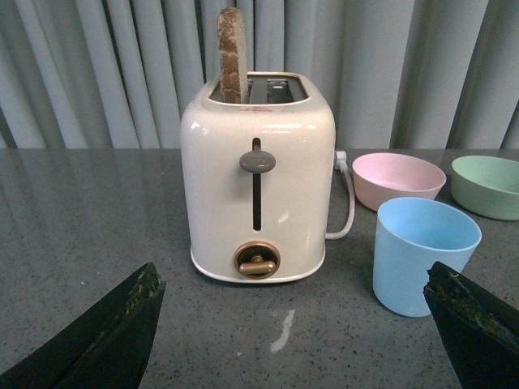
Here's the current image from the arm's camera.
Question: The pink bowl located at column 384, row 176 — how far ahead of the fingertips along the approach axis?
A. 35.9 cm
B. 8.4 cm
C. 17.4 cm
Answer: A

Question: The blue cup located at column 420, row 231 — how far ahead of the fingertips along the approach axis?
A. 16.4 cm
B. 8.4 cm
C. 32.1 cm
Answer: A

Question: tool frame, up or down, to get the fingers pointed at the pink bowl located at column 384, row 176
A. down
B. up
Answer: A

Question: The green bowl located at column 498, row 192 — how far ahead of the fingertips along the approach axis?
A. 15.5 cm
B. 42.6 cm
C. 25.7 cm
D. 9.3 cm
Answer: C

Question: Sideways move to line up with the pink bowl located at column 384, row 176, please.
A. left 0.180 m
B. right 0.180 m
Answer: B

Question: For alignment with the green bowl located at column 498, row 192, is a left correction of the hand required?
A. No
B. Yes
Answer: A

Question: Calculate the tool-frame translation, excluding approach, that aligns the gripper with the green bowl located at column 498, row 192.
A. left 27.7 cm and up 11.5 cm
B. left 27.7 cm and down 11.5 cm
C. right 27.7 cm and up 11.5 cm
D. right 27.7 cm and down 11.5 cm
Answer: D

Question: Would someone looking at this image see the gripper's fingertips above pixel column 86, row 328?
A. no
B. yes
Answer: B

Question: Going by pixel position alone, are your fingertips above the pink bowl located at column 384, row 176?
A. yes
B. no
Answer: B

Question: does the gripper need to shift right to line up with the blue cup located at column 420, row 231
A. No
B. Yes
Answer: B

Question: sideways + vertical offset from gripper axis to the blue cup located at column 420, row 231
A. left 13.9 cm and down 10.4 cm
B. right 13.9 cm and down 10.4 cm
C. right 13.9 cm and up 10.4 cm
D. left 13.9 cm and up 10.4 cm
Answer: B

